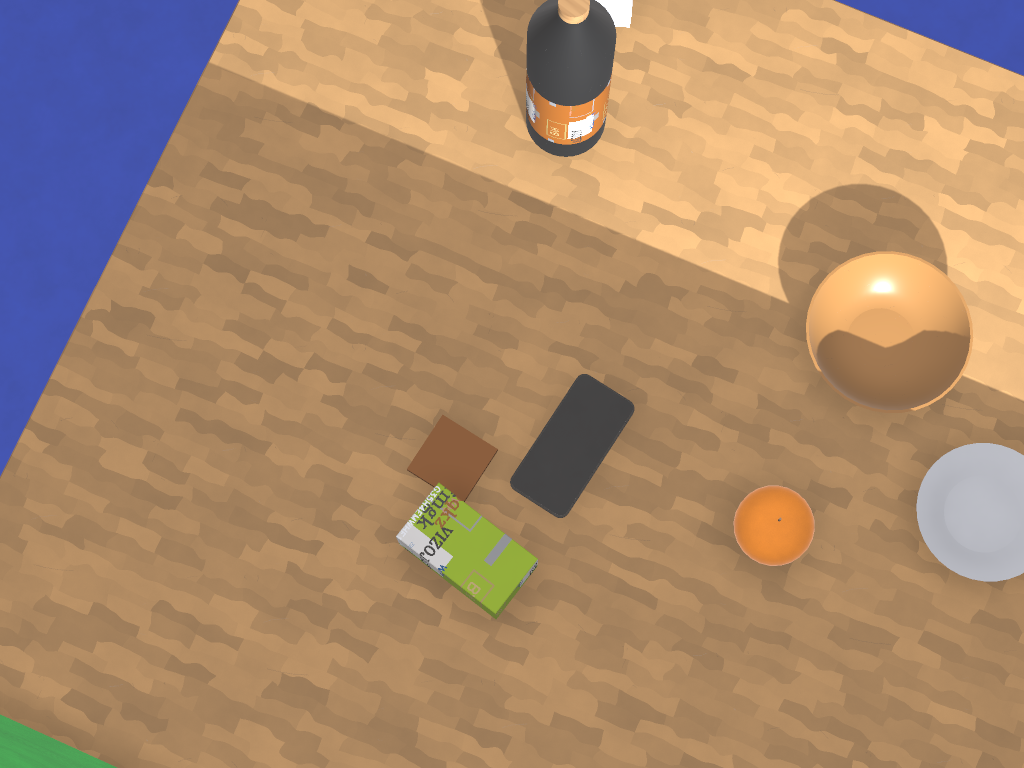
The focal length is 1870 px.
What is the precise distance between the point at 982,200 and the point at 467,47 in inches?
23.26

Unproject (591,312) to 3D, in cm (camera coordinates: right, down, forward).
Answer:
(8.6, -7.7, 202.0)

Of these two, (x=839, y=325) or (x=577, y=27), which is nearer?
(x=577, y=27)

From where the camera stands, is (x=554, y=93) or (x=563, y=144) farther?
(x=563, y=144)

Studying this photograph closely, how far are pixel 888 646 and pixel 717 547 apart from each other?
20.3 centimetres

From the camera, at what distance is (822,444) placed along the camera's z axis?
6.523 feet

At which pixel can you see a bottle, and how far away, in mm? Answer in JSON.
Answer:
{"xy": [568, 75], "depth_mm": 1829}

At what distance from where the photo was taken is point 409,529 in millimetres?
1906

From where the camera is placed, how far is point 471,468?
1.98 meters

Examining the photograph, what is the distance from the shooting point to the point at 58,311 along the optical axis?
2808 millimetres

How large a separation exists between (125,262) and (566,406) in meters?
0.50

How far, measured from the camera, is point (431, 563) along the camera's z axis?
189.9 cm

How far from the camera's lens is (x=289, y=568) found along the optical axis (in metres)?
1.96

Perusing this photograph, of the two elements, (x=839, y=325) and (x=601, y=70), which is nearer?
(x=601, y=70)

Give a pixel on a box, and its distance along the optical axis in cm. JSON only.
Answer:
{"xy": [467, 550], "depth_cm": 190.1}

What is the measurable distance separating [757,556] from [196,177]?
2.406ft

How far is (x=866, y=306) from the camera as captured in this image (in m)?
2.02

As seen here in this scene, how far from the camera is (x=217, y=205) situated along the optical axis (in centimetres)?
204.7

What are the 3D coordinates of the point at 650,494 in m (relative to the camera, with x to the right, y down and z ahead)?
(0.146, 0.117, 1.977)
